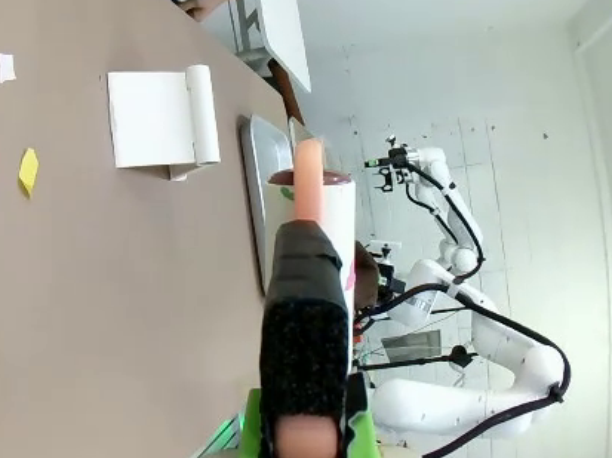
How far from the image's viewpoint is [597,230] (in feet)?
11.800

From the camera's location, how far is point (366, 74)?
399.5 cm

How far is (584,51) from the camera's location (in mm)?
3342

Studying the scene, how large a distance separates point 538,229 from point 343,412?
13.128 feet

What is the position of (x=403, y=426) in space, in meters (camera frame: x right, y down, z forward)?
(0.207, 0.406, 1.056)

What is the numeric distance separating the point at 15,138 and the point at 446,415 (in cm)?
96.8

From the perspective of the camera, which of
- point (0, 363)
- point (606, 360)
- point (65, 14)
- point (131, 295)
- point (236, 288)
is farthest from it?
point (606, 360)

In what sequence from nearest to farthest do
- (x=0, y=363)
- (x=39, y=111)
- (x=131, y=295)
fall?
(x=0, y=363), (x=39, y=111), (x=131, y=295)

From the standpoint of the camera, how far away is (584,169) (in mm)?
3596

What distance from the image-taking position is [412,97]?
154.24 inches

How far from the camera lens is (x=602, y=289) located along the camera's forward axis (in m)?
3.605

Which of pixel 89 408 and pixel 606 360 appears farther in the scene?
pixel 606 360

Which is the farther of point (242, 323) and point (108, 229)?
point (242, 323)

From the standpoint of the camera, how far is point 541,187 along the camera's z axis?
3.701 m

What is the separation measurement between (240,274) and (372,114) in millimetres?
3351

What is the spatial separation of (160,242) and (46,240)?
0.202 meters

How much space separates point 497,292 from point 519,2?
2069 millimetres

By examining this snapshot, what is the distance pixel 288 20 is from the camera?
5.353 ft

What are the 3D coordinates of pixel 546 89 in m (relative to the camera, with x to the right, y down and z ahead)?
(1.780, -1.026, 3.630)

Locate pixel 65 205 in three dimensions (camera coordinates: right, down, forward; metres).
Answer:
(-0.203, -0.021, 0.426)

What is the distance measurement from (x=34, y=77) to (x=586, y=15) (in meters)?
3.733

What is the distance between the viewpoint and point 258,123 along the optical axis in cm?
101.9

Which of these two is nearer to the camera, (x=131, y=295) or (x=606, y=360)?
(x=131, y=295)
